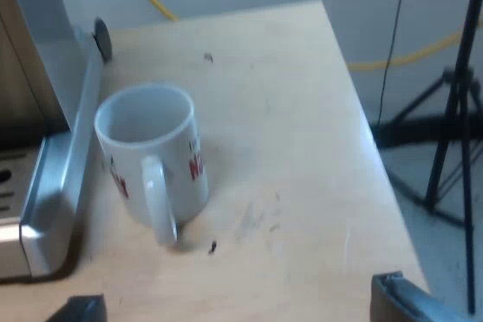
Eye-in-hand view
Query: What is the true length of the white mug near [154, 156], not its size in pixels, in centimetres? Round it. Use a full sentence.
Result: The overall length of the white mug near [154, 156] works out to 14 centimetres.
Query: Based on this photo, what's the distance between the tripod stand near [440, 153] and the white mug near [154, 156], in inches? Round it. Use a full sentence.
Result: The vector from the tripod stand near [440, 153] to the white mug near [154, 156] has a length of 42 inches.
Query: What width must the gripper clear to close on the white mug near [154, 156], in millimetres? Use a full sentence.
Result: Width-wise, the white mug near [154, 156] comes in at 76 millimetres.
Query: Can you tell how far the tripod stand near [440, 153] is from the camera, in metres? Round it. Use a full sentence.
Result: Measured from the camera, the tripod stand near [440, 153] is 1.30 metres away.
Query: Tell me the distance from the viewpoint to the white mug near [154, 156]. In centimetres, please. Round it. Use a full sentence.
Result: From where the picture was taken, the white mug near [154, 156] is about 41 centimetres away.
